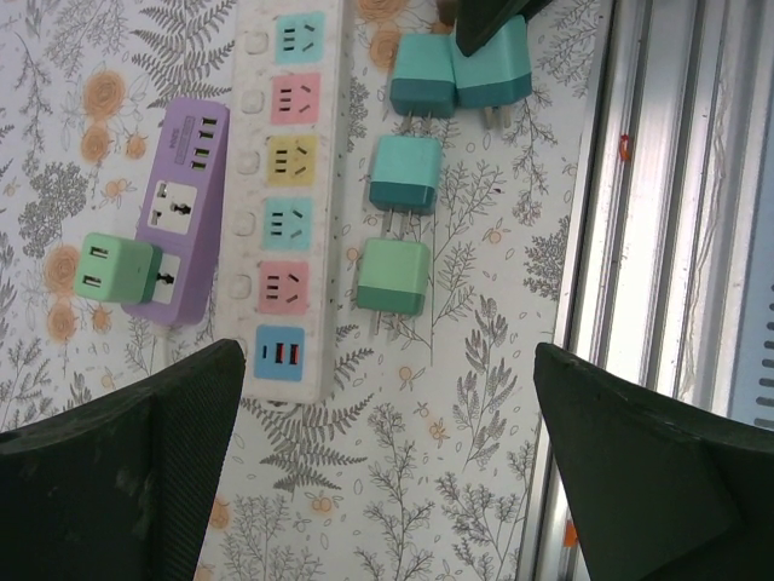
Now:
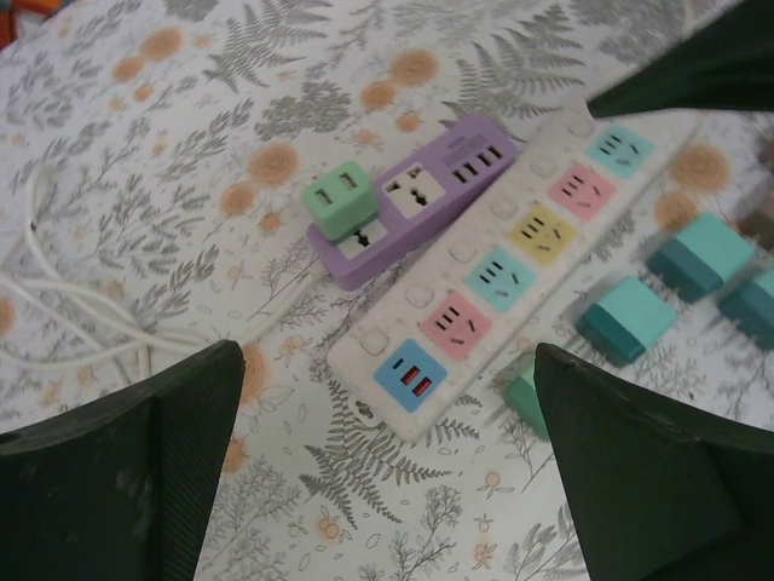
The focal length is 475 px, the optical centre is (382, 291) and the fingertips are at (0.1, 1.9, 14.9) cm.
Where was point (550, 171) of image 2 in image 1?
[261, 101]
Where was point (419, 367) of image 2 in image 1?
[281, 341]
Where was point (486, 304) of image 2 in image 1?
[292, 252]
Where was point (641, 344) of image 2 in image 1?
[427, 186]
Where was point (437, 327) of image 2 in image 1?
[270, 300]
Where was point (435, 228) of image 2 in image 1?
[219, 219]
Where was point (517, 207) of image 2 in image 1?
[257, 154]
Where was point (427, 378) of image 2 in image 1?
[293, 344]
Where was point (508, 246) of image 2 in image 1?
[274, 192]
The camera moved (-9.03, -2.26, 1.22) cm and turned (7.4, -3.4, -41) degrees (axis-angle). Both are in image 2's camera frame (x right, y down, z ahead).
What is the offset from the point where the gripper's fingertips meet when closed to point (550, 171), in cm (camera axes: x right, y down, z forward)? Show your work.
Match in image 1: (261, 101)
Lens distortion: small
With the camera's turn undone = (261, 101) rotated by (-7.4, 3.4, 41) degrees = (419, 144)
Shift in x = 419 - 550 = -131 px
Pixels from centre = 419 - 382 = 37 px
Depth = (focal length × move right - pixels from centre × move ahead) / shift = (475 × (-9.03) - 37 × 1.22) / (-131) = (-4289.25 - 45.14) / (-131) = -4334.39 / (-131) = 33.1 cm
Right of the camera = (x - centre x) × depth / focal length = (550 - 382) × 33.1 / 475 = 11.7 cm
Down from the camera = (y - centre y) × depth / focal length = (171 - 291) × 33.1 / 475 = -8.4 cm
From the fingertips = (right, down, depth) - fingertips = (11.7, -8.4, 33.1) - (0.1, 1.9, 14.9) = (11.6, -10.3, 18.2) cm
Between the fingers? no
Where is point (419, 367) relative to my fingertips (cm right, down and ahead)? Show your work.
Match in image 1: (281, 341)
Lens distortion: small
With the camera's turn undone = (281, 341) rotated by (-7.4, 3.4, 41) degrees = (278, 328)
Shift in x = 278 - 419 = -141 px
Pixels from centre = 278 - 382 = -104 px
Depth = (focal length × move right - pixels from centre × move ahead) / shift = (475 × (-9.03) - (-104) × 1.22) / (-141) = (-4289.25 - (-126.88)) / (-141) = -4162.37 / (-141) = 29.5 cm
Right of the camera = (x - centre x) × depth / focal length = (419 - 382) × 29.5 / 475 = 2.3 cm
Down from the camera = (y - centre y) × depth / focal length = (367 - 291) × 29.5 / 475 = 4.7 cm
From the fingertips = (right, down, depth) - fingertips = (2.3, 4.7, 29.5) - (0.1, 1.9, 14.9) = (2.2, 2.8, 14.6) cm
Between the fingers? no
